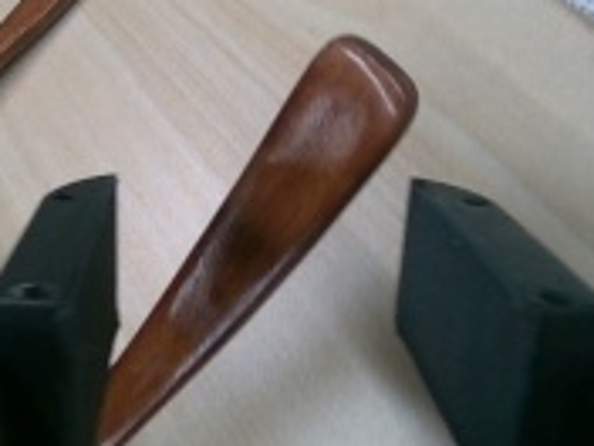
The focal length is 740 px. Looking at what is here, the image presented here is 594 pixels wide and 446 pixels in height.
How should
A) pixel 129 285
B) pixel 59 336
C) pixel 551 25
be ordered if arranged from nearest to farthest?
pixel 59 336
pixel 551 25
pixel 129 285

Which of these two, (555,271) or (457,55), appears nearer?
(555,271)

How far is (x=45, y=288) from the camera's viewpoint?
2.83 inches

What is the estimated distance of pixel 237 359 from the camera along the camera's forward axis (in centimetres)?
15.2

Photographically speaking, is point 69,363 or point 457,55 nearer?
point 69,363

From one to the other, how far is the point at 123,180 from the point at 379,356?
74 mm

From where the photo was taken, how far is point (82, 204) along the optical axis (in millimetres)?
92

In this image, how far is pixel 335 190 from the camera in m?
0.088

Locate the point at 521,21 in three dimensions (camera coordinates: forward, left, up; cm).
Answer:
(14.1, -4.1, 3.7)

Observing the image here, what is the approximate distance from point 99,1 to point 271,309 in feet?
0.316

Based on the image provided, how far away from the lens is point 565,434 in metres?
0.078

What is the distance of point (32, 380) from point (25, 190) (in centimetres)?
12.5

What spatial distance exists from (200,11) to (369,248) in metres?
0.071

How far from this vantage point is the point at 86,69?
0.604 ft

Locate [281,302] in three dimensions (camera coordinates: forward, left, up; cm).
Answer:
(15.0, 0.4, -1.6)

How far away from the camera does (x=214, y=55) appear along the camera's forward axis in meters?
0.168

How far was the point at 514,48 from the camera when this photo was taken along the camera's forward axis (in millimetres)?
141

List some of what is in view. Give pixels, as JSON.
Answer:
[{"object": "handle", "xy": [285, 180]}]
